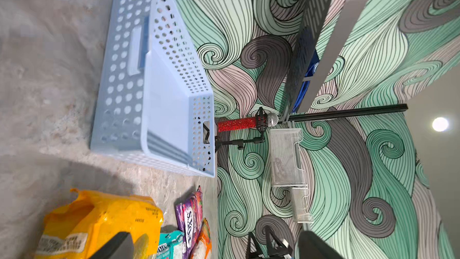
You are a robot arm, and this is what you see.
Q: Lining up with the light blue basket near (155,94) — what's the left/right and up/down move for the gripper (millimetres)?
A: 123 mm left, 8 mm up
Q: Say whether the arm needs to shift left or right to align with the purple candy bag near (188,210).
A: Left
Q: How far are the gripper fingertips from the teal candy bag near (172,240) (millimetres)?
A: 329 mm
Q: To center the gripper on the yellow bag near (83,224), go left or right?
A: Left
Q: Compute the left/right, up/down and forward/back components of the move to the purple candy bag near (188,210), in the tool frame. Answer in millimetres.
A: 68 mm left, 252 mm down, 253 mm forward
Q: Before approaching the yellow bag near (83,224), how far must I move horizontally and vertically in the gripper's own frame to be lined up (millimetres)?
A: 112 mm left, 37 mm down
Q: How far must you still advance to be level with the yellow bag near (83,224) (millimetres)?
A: 40 mm
